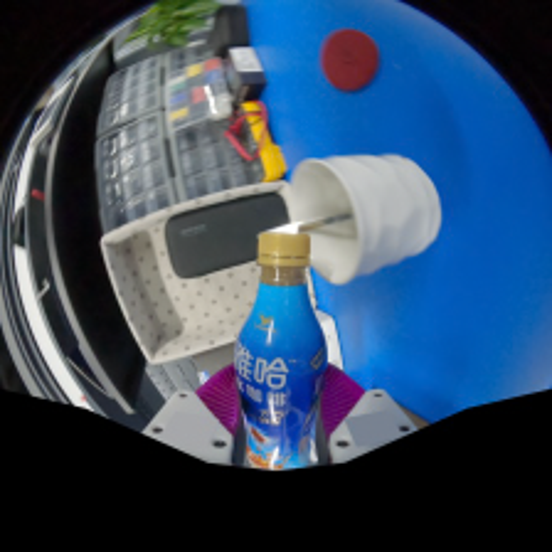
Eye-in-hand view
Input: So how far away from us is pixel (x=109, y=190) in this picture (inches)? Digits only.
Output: 12.8
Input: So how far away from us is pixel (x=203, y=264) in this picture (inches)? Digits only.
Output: 13.1
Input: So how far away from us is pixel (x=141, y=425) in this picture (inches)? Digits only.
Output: 20.5
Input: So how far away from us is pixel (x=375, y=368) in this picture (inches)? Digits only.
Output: 10.9
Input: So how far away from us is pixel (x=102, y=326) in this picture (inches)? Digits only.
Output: 12.7
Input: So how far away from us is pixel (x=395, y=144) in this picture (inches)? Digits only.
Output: 5.4
